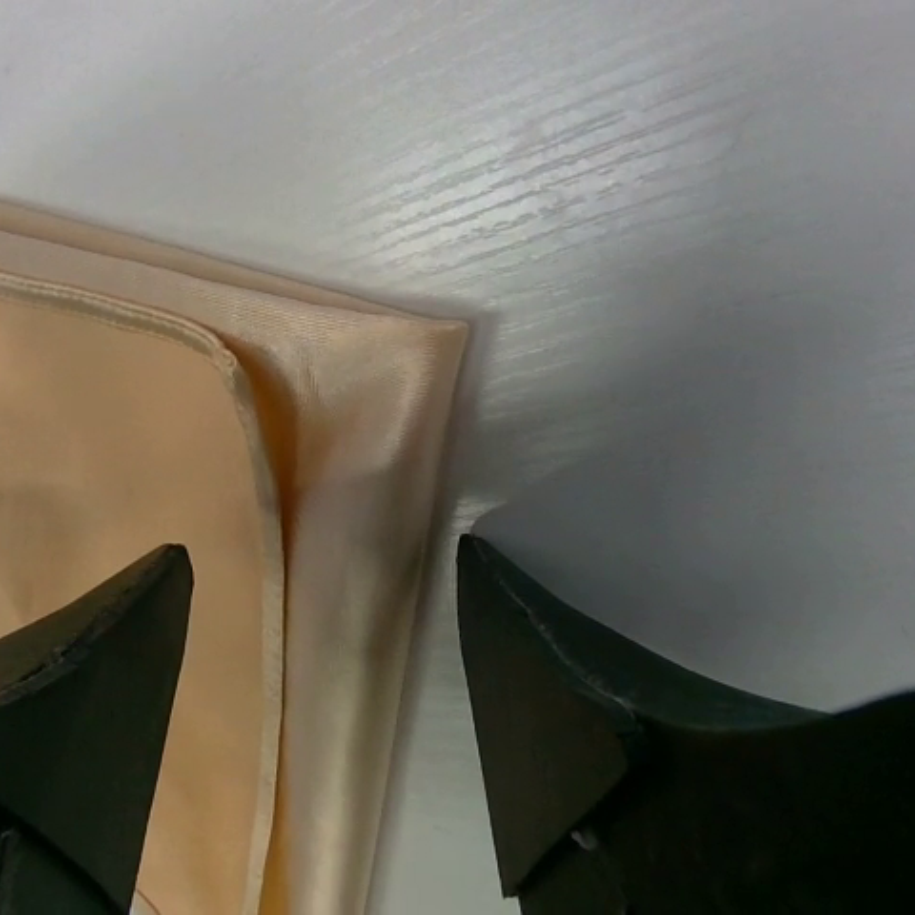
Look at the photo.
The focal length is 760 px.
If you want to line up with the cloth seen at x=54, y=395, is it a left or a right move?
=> I'd say left.
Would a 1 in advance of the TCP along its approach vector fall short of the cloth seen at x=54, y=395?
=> yes
